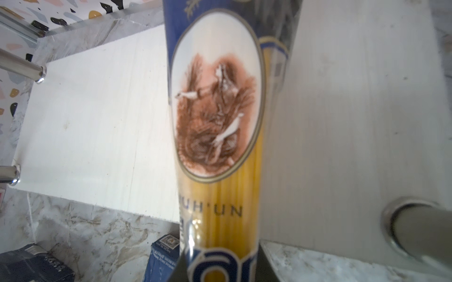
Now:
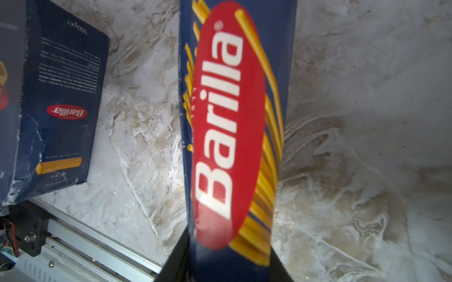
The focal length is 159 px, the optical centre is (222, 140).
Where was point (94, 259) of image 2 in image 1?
out of view
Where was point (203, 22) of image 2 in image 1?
out of view
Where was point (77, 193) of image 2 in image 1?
out of view
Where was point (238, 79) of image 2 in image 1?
out of view
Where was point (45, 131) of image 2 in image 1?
out of view
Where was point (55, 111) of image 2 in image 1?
out of view
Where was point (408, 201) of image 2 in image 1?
out of view
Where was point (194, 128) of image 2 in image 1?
moved
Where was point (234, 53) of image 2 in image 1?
out of view
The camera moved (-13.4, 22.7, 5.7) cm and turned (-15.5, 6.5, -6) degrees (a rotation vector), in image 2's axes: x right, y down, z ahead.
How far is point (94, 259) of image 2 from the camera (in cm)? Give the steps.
In image 1: out of view, so can't triangulate
Depth by eye ~ 23.2 cm
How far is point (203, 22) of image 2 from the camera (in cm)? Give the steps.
In image 1: out of view, so can't triangulate
Depth by eye ~ 6.0 cm
